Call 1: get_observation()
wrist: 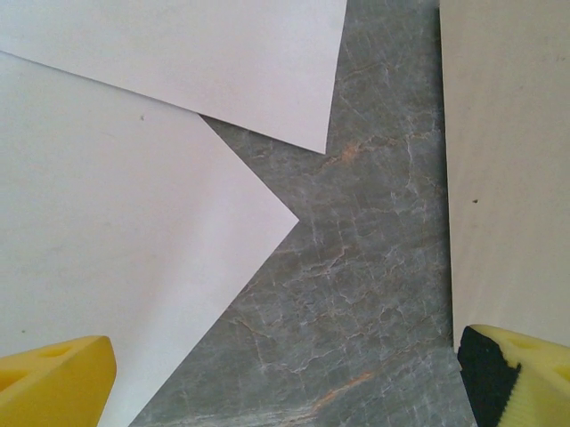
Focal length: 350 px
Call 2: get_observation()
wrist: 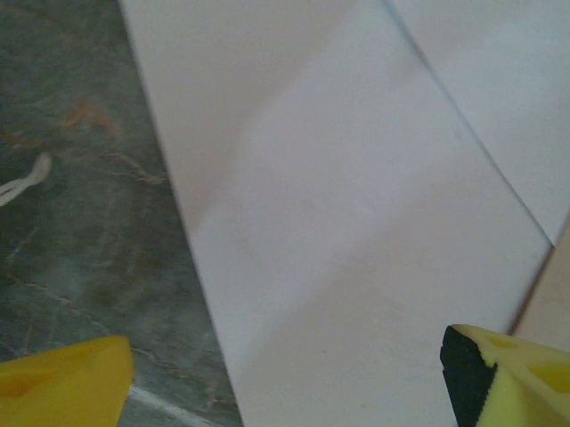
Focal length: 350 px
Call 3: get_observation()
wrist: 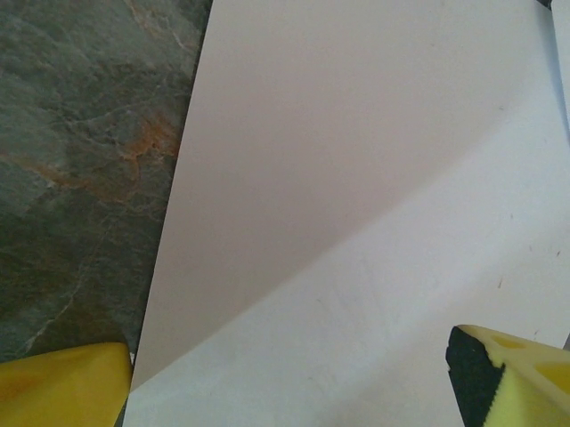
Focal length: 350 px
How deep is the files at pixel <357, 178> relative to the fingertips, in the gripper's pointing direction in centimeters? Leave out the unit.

3.3

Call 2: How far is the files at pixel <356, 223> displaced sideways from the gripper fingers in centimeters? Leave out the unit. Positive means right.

+3.3

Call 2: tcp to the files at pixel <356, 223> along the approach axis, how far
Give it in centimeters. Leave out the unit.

7.7

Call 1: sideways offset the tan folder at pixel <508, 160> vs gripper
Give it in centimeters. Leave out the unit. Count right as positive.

+21.7

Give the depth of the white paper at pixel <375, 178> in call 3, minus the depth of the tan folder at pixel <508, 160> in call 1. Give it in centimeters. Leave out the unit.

-22.8

